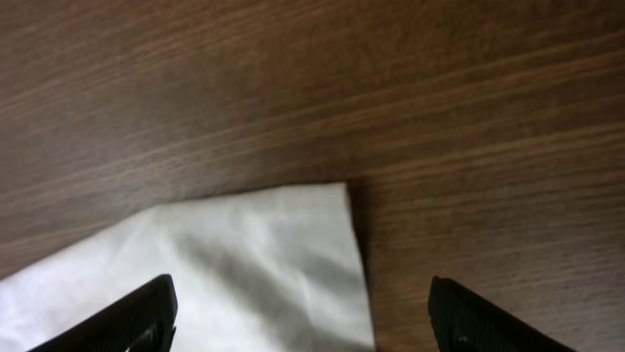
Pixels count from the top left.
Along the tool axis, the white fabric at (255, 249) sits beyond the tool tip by 35mm.
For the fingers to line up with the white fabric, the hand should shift 23mm left.
